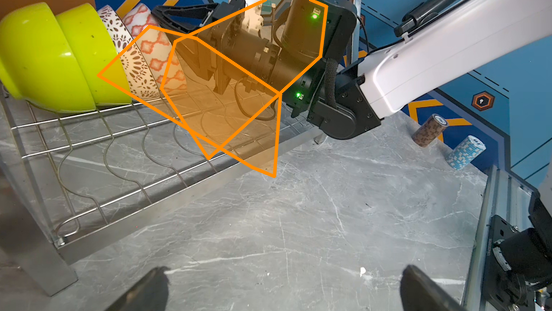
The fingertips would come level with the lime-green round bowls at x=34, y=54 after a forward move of 172 millimeters.
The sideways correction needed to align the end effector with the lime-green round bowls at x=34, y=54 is 234 millimeters left.
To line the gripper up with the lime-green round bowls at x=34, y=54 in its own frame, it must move 56 millimeters up.
